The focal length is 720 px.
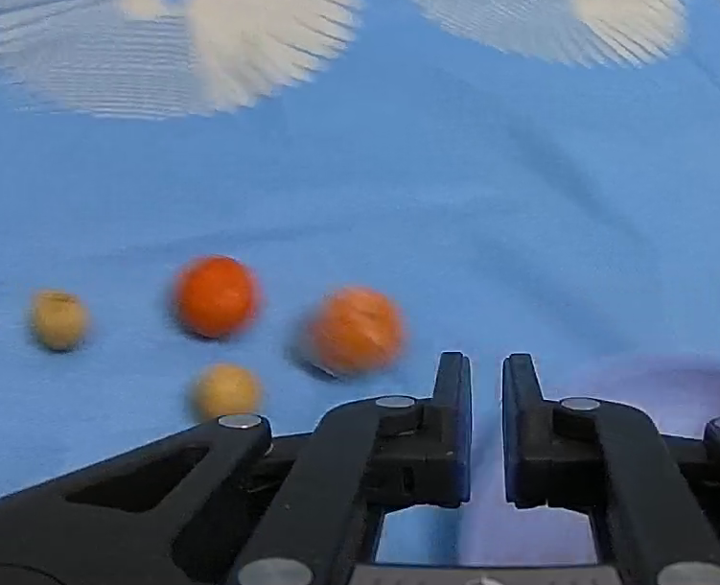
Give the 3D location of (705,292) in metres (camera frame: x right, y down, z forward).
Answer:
(0.179, 0.003, 0.342)

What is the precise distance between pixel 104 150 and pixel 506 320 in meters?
0.24

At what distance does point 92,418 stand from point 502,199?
0.24 metres

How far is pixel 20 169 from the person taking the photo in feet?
1.22

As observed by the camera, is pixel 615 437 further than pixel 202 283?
No

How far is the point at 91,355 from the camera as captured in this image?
0.992 feet

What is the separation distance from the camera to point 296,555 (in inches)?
2.74

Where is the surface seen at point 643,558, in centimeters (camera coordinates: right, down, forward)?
(2.7, 2.7, 6.3)

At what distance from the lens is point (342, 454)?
93 mm

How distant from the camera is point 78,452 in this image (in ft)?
0.89

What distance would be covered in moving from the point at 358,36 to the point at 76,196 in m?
0.23

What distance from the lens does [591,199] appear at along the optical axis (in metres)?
0.38

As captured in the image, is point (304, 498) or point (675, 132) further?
point (675, 132)

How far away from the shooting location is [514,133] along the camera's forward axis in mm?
416

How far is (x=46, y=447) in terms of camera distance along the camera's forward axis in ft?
0.89

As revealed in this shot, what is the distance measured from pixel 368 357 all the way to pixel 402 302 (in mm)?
45

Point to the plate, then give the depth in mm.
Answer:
(644, 381), 284 mm

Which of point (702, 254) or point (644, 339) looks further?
point (702, 254)
